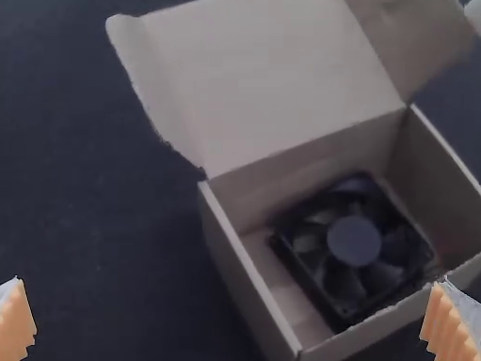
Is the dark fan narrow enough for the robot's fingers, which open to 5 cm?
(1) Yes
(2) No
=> 2
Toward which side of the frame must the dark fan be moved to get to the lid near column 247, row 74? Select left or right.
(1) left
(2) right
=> 1
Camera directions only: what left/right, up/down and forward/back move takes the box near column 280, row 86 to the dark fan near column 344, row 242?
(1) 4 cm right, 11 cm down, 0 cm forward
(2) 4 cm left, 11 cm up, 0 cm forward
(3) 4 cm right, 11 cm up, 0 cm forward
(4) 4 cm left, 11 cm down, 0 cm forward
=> 1
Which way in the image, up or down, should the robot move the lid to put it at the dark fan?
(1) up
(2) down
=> 2
